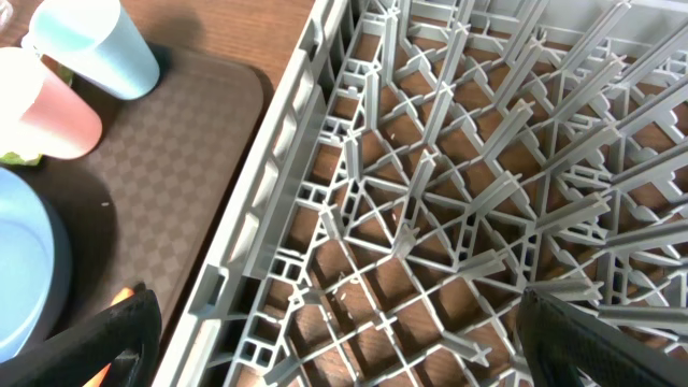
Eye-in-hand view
15 inches forward along the gripper axis — would that still leave it short of the light blue cup at pixel x=84, y=32? (yes/no)
No.
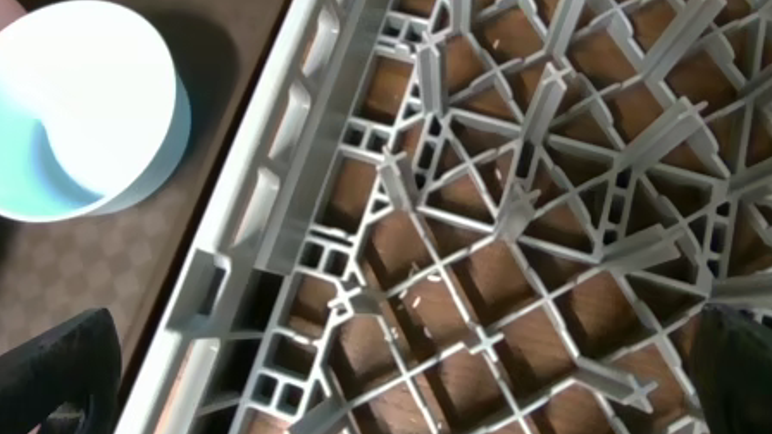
4 inches forward along the gripper axis — would that still leave it short of the light blue cup at pixel x=71, y=112? (yes/no)
Yes.
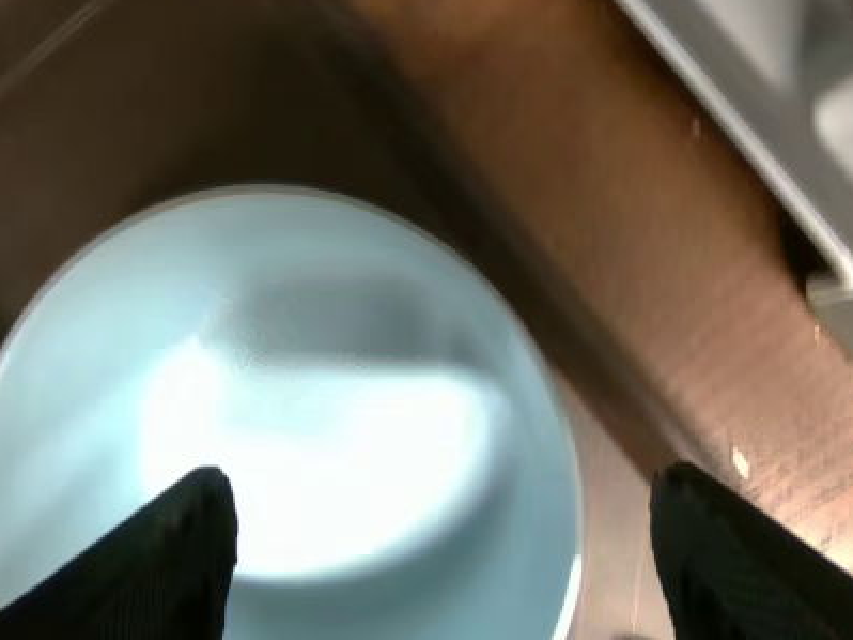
1 inch forward along the gripper axis — would that still leave it short of the light blue cup at pixel x=264, y=339? (yes/no)
Yes.
